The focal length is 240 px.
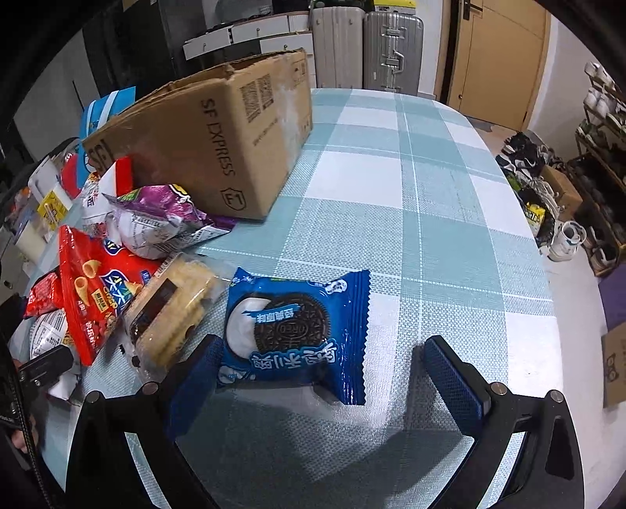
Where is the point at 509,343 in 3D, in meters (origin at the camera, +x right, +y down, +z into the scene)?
(0.111, 0.043, 0.108)

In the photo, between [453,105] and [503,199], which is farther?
[453,105]

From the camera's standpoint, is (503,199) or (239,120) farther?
(503,199)

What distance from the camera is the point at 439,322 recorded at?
0.394ft

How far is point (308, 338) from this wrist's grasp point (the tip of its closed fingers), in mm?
36

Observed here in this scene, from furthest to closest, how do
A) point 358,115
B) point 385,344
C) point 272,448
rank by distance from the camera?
point 358,115 > point 385,344 > point 272,448

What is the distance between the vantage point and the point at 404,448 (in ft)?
0.284

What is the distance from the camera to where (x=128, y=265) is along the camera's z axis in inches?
4.68

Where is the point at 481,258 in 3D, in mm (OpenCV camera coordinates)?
(108, -9, 141)

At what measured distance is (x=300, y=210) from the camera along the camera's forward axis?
17.1 cm

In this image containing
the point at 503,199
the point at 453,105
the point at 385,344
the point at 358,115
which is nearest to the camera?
the point at 385,344

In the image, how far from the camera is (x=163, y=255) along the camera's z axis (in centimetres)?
13.0

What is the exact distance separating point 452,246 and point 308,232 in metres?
0.099

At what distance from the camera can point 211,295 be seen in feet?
0.389

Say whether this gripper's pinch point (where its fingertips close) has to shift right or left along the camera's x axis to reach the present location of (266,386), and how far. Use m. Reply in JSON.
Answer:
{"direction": "left", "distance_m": 0.030}

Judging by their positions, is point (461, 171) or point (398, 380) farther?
point (461, 171)

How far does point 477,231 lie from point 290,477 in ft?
0.645

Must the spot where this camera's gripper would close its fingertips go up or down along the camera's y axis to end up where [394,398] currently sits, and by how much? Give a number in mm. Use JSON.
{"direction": "down", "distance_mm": 25}

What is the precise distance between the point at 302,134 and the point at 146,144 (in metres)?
0.144

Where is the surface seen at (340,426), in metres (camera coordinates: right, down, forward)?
(0.007, 0.072, 0.095)

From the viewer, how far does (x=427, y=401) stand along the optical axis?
98 millimetres

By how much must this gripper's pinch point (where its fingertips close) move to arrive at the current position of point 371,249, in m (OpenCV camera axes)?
(0.028, -0.050, 0.019)

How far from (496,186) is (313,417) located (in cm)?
25.1

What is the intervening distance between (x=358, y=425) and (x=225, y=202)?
6.09 inches

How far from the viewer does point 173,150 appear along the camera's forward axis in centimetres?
11.5

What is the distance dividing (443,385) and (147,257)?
177mm

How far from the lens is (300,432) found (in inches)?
3.71
